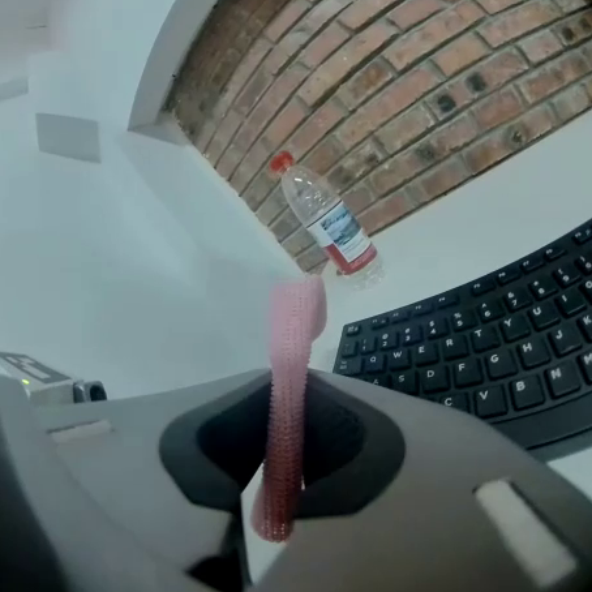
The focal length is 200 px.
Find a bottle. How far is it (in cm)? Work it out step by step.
Position in the image: (317, 205)
Edges: (309, 231), (345, 204)
Apparent span = √((345 - 309)² + (231 - 204)²) = 45 px
Actual span ≈ 5.9 cm
Depth = focal length · actual span / apparent span = 200 · 5.9 / 45 = 26.2 cm
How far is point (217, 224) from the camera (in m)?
0.483
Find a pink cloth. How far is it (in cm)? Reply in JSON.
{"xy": [299, 304], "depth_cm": 10.0}
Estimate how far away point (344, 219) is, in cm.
24.8
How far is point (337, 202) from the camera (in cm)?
24.7
